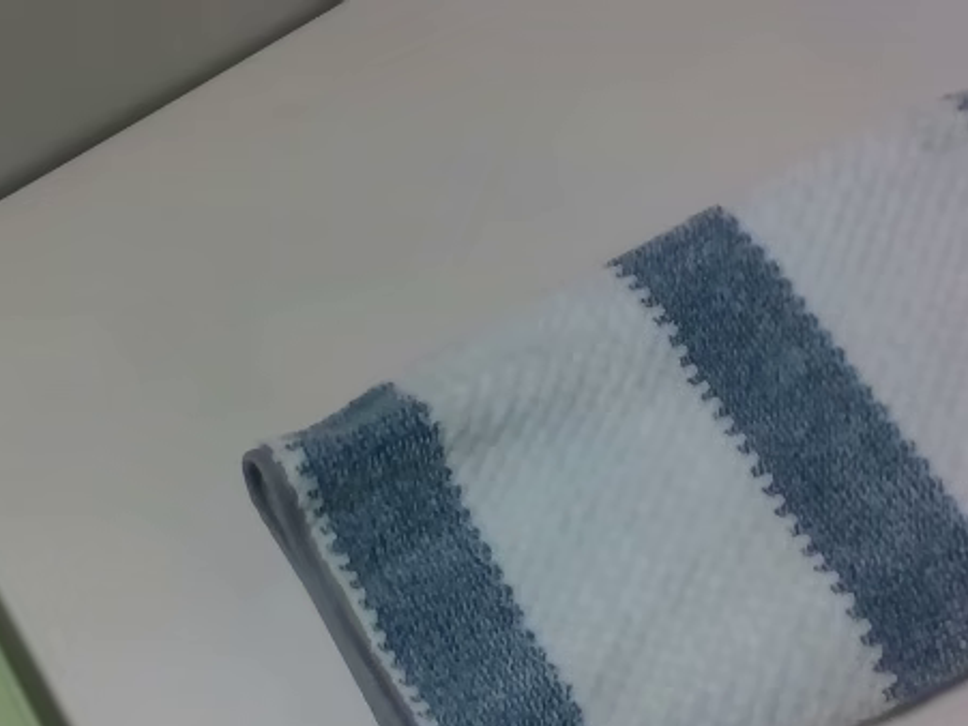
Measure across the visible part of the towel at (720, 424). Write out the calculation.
Real size ≈ 17.6 cm
Endpoints: (633, 249), (868, 720)
Size in the image = sqrt((868 - 633)^2 + (720 - 249)^2) = 526 px
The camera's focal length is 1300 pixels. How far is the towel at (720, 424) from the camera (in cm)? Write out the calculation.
Depth = focal length * real size / size in the image = 1300 * 17.6 / 526 = 43.5 cm
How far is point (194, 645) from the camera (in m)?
0.470
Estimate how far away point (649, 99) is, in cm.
56.5
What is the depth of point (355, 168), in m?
0.571
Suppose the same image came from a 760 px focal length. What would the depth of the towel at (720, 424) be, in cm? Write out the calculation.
Depth = focal length * real size / size in the image = 760 * 17.6 / 526 = 25.4 cm
